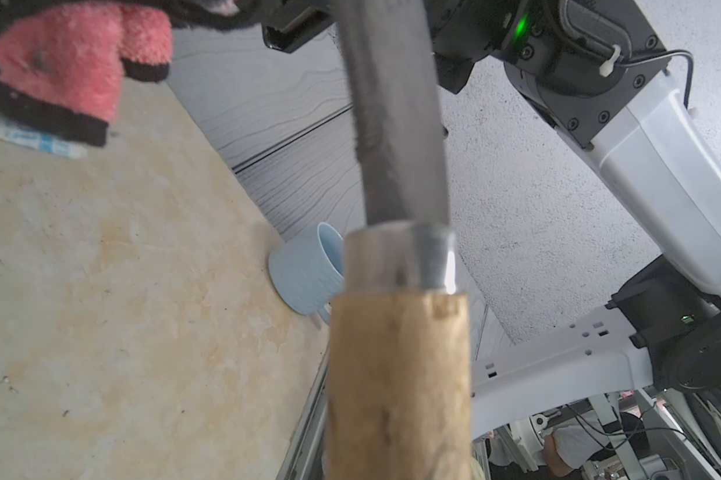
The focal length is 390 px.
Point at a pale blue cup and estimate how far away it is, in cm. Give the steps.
Position in the image: (307, 262)
Edges: (290, 307), (326, 223)
Size in pixels = sqrt((326 - 290)**2 + (307 - 223)**2) = 91 px
Physical size ~ 11.7 cm
Distance from the camera = focal length * physical size / size in pixels = 390 * 11.7 / 91 = 50.1 cm
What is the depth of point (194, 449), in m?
0.319
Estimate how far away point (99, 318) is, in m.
0.297
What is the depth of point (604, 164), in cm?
24.9
